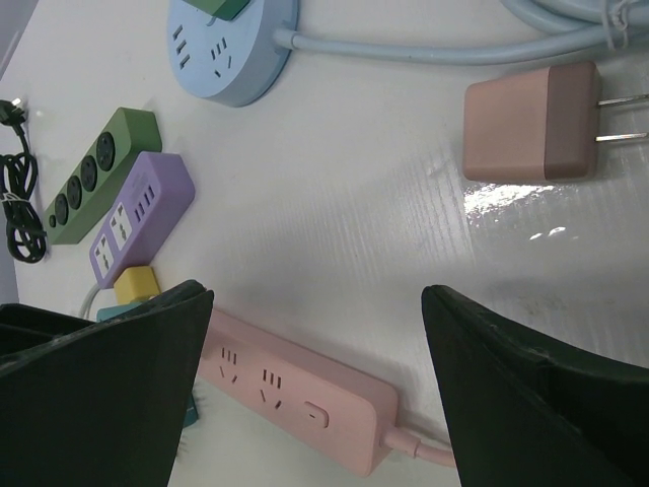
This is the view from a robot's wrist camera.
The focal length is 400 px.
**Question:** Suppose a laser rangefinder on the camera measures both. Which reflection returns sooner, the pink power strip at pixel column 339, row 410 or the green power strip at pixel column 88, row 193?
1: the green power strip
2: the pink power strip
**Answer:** 2: the pink power strip

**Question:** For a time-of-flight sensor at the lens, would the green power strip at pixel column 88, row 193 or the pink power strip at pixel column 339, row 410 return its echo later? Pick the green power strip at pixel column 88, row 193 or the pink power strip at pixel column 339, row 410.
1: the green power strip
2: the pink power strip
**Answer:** 1: the green power strip

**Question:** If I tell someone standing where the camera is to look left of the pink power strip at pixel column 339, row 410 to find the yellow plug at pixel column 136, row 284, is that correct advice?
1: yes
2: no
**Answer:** 1: yes

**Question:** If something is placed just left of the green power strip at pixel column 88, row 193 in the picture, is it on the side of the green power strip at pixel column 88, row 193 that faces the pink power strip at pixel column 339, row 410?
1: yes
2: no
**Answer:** 2: no

